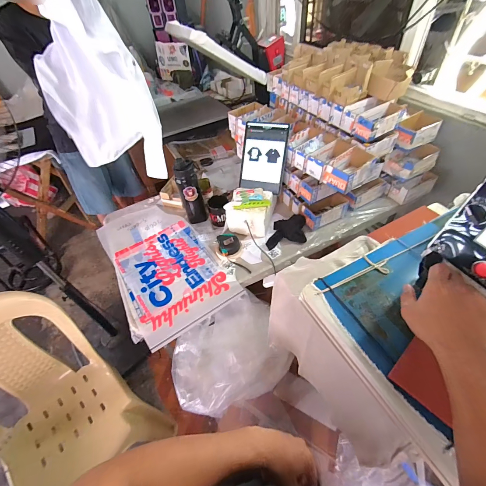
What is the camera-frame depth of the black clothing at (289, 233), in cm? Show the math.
Edge pixels: (265, 244), (305, 236)
Real size parallel to the image plane ≈ 14.6 cm
Size in pixels = √((305 - 265)² + (244 - 236)²) = 41 px
Focal length ≈ 270 px
Depth = focal length × real size / size in pixels = 270 × 14.6 / 41 = 96.1 cm
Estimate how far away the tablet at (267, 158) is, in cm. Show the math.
Edge pixels: (273, 122), (264, 190)
Real size parallel to the image plane ≈ 25.0 cm
Size in pixels = √((273 - 264)² + (190 - 122)²) = 69 px
Depth = focal length × real size / size in pixels = 270 × 25.0 / 69 = 97.8 cm
